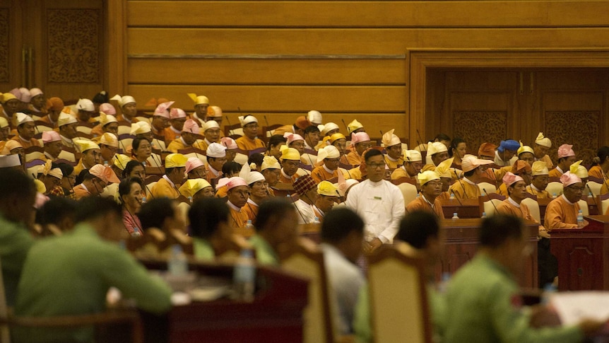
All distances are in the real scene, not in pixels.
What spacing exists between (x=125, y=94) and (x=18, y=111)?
247 centimetres

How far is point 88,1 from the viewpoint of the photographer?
100 ft

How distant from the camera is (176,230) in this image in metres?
8.98

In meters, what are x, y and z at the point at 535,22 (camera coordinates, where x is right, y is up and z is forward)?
(3.34, 2.14, 27.67)

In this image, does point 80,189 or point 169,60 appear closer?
point 80,189

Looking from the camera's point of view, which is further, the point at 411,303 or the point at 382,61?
the point at 382,61

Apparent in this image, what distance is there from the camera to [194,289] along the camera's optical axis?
23.7 ft

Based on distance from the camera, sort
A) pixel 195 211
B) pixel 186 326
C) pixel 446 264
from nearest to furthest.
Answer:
pixel 186 326 < pixel 195 211 < pixel 446 264

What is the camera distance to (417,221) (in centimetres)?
780

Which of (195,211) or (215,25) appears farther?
(215,25)

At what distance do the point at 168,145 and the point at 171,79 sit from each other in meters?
3.76

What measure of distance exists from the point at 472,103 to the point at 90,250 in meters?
22.9

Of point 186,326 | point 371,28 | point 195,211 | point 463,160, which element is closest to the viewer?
point 186,326

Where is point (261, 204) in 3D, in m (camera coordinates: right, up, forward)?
(-0.20, -0.15, 8.84)

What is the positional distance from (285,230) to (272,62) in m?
19.8

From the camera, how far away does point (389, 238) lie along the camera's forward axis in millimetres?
15789

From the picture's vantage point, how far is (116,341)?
7.44 m

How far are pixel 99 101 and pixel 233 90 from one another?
223 cm

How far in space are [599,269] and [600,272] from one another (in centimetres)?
7

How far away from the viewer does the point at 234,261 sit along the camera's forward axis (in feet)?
24.6

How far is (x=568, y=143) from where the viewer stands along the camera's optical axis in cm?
2950

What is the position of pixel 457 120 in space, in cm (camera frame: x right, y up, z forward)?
(237, 79, 2973)

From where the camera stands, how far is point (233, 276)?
727 cm
